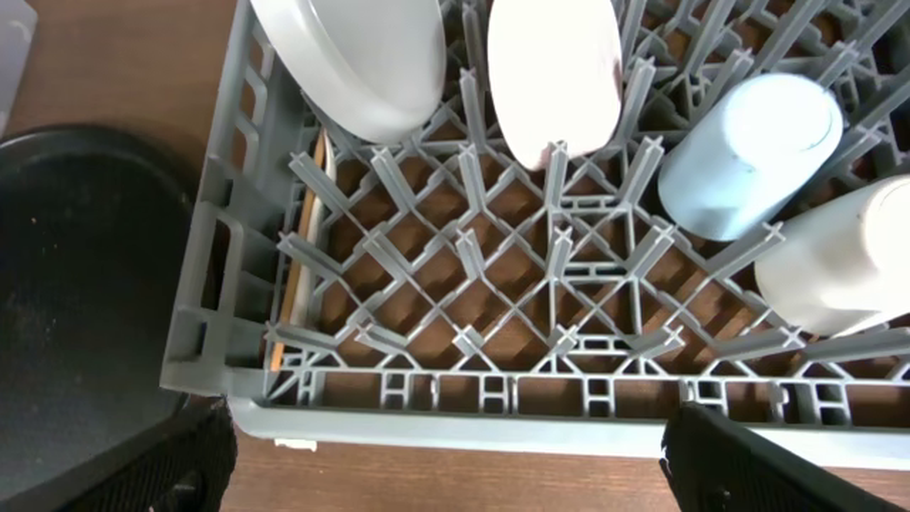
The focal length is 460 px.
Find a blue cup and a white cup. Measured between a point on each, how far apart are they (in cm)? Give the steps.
Blue cup: pixel (747, 157), depth: about 23.0 cm
White cup: pixel (846, 263), depth: about 22.2 cm
Difference across the image: about 6.9 cm
Depth difference = 23.0 - 22.2 = 0.8 cm
Total distance = sqrt(difference across the image^2 + depth difference^2) = sqrt(6.9^2 + 0.8^2) = 6.9 cm
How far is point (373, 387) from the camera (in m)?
0.33
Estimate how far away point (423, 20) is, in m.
0.33
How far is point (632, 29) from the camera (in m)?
0.31
